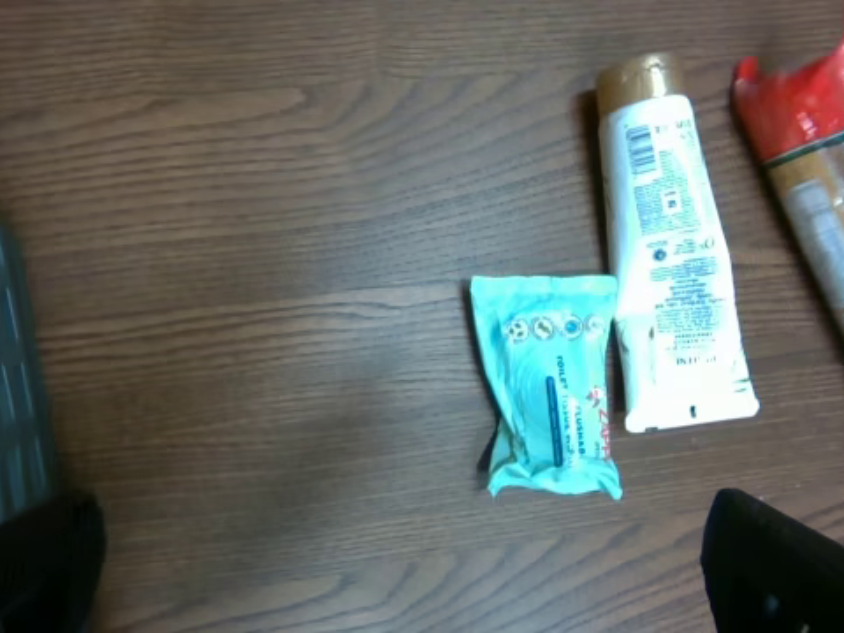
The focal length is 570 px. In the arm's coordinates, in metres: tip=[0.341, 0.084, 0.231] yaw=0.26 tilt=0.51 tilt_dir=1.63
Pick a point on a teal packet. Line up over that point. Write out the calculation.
Teal packet: pixel (542, 315)
Where the gripper would land: (348, 394)
Offset right in the image ≈ 0.109 m
Offset up in the image ≈ 0.047 m
Image right, in the arm's axes = (cos(yaw), sin(yaw)) = (cos(0.26), sin(0.26)) = (0.966, 0.257)
Image up, in the arm's axes = (-sin(yaw), cos(yaw)) = (-0.257, 0.966)
Move = offset right × image right + offset up × image up = 0.109 × (0.966, 0.257) + 0.047 × (-0.257, 0.966) = (0.093, 0.073) m
Target = tip + move = (0.341, 0.084) + (0.093, 0.073) = (0.434, 0.157) m
Length of the move = √(0.093² + 0.073²) = 0.118 m
Already lined up (within 0.02 m)? 0.118 ≥ 0.02, so no
